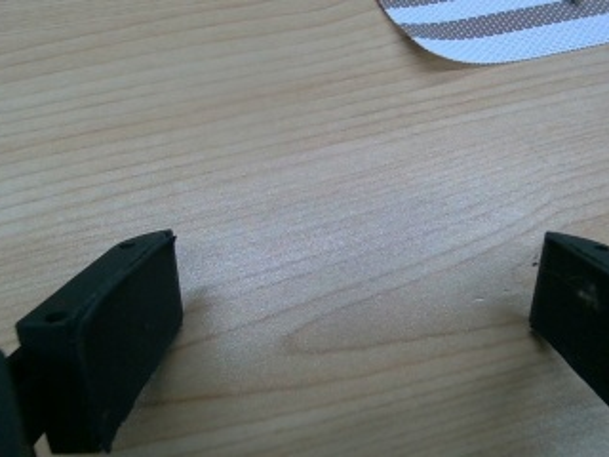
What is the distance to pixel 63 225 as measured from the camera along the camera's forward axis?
0.375 feet

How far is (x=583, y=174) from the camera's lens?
12.0 centimetres

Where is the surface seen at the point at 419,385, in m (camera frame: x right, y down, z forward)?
(0.026, 0.036, 0.094)

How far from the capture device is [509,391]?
0.305ft

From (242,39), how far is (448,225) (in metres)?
0.097

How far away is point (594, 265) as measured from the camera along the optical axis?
7.1 centimetres

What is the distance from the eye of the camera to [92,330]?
0.062 meters

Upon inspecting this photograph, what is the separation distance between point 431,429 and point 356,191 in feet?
0.207

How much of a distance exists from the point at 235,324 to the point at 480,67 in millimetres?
117

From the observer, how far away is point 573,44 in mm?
145

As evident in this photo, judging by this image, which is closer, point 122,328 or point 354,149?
point 122,328

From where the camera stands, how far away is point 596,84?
13.6 cm

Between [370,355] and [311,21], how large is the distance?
0.120 meters

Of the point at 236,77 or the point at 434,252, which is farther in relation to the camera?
the point at 236,77

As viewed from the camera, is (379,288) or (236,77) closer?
(379,288)

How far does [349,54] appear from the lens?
0.144m

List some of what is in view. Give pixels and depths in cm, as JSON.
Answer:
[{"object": "striped mat", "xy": [569, 23], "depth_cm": 15.0}]

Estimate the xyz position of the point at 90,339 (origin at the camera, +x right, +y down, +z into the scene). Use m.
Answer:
(-0.031, 0.016, 0.061)
